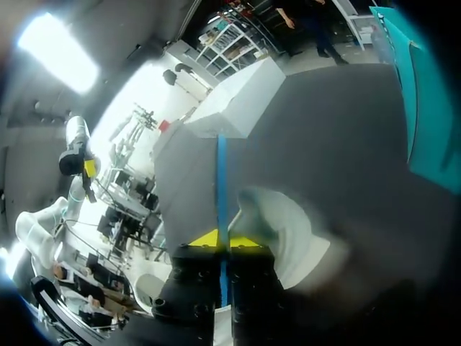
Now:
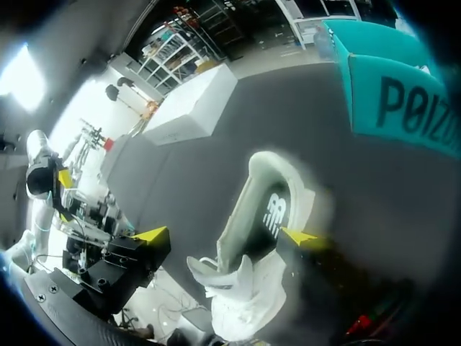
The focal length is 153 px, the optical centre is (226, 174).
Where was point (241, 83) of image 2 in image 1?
[289, 81]
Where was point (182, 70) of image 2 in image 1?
[242, 60]
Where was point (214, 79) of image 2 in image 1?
[254, 76]
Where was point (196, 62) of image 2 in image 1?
[255, 53]
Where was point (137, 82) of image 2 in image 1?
[196, 69]
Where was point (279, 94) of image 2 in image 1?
[326, 97]
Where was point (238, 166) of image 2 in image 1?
[262, 182]
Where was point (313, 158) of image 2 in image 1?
[349, 196]
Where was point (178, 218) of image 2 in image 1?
[195, 219]
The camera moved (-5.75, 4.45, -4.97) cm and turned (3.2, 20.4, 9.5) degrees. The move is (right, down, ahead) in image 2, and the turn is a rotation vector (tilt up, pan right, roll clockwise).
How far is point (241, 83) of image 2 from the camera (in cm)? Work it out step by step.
Same point in image 1: (289, 81)
Lens distortion: too large to triangulate
Depth: about 49.5 cm
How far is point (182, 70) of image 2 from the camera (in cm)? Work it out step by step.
Same point in image 1: (242, 60)
Lens distortion: too large to triangulate
Depth: about 320.6 cm
